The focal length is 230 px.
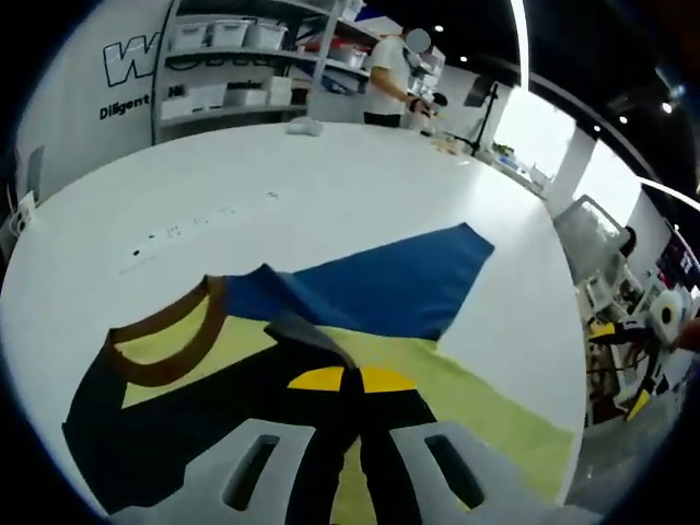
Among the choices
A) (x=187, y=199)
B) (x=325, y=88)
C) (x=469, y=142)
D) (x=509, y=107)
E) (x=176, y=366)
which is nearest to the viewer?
(x=176, y=366)

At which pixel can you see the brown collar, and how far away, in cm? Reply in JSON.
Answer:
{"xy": [164, 345], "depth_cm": 13.1}

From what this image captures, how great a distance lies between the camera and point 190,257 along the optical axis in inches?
8.36

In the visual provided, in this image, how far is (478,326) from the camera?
0.774 ft

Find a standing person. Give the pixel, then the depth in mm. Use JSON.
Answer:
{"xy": [388, 82], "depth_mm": 1119}

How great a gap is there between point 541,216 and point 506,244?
2.224 ft

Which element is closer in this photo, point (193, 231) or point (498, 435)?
point (498, 435)

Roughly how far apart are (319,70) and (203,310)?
242.4cm

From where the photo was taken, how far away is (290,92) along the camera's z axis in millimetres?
1750

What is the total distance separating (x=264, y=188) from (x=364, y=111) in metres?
1.305

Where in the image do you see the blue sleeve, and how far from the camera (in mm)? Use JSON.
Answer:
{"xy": [383, 290], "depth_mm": 242}

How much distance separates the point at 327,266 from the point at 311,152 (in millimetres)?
426

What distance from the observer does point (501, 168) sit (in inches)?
94.71

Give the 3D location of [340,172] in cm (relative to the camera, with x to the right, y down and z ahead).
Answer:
(-3.1, -19.6, 48.3)

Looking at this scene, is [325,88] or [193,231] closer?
[193,231]

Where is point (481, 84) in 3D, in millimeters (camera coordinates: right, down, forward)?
(1072, -1491, 1309)

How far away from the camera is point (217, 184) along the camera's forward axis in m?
0.340

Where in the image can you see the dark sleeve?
[115, 451]

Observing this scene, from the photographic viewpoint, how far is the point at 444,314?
23.5cm

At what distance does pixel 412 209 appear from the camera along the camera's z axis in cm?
41.9

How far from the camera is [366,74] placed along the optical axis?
2137 mm
